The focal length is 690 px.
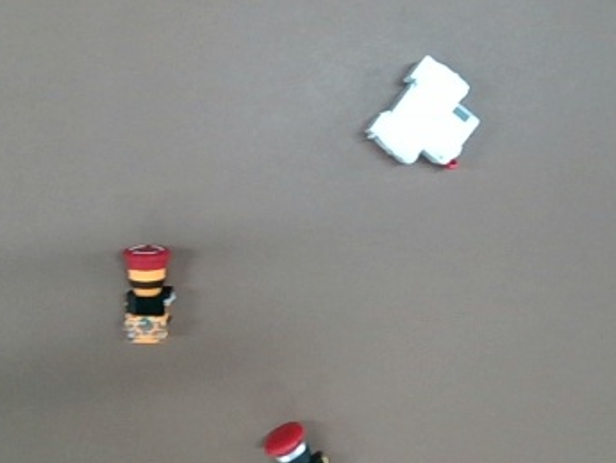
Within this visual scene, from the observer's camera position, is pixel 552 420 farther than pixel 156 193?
Yes

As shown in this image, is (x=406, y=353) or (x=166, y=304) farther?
(x=406, y=353)

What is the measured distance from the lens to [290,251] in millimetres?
588

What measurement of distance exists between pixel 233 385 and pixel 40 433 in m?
0.174

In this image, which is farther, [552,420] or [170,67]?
[552,420]

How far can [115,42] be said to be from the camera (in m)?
0.560

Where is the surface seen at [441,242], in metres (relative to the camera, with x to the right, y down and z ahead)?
(0.114, 0.009, 0.594)

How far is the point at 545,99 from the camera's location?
585 millimetres

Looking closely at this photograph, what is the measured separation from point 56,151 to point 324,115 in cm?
22.3

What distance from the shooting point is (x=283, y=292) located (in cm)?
59.2

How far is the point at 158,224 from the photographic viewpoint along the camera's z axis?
22.78 inches

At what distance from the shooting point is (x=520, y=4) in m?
0.574

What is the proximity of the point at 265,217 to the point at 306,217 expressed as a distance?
1.36 inches

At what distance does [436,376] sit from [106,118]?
0.358 m

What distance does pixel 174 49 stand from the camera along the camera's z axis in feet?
1.847

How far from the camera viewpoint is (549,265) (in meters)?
0.602

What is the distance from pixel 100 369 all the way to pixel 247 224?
179 mm

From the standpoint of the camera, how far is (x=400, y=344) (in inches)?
23.74

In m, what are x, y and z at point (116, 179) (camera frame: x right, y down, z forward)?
(-0.159, -0.043, 0.572)

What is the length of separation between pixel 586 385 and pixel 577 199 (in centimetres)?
16.7

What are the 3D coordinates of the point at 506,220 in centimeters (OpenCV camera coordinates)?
(16.9, -0.9, 59.5)
